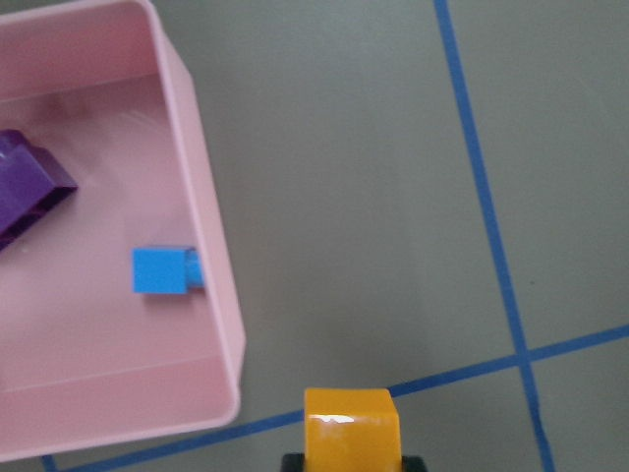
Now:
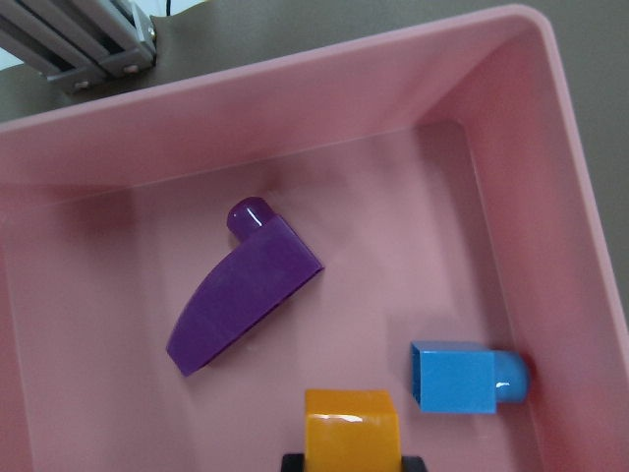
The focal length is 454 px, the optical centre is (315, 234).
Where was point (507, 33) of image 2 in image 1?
[138, 13]
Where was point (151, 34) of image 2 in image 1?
out of view
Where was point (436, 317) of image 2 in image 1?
[165, 226]
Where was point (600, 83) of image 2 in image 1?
[295, 43]
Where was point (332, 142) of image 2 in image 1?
[82, 84]
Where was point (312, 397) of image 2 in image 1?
moved
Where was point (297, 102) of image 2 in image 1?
[7, 57]
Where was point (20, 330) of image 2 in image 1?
out of view
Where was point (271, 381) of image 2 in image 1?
[40, 274]
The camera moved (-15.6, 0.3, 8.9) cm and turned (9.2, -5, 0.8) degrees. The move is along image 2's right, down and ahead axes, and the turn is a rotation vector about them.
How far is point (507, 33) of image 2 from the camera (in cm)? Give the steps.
Match in image 1: (138, 13)
Lens distortion: small
With the camera's turn undone = (138, 13) rotated by (-9.2, 5, -0.8) degrees = (189, 104)
Disparity in x = 189 − 507 = -318 px
Pixels from centre = 189 − 315 = -126 px
Depth = (focal length × move right − pixels from centre × move ahead) ÷ disparity = (454 × (-15.6) − (-126) × 8.9) ÷ (-318) = (-7082.4 − (-1121.4)) ÷ (-318) = -5961 ÷ (-318) = 18.7 cm
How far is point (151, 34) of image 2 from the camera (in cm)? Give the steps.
Match in image 1: out of view, so can't triangulate
Depth by eye ≈ 28.5 cm
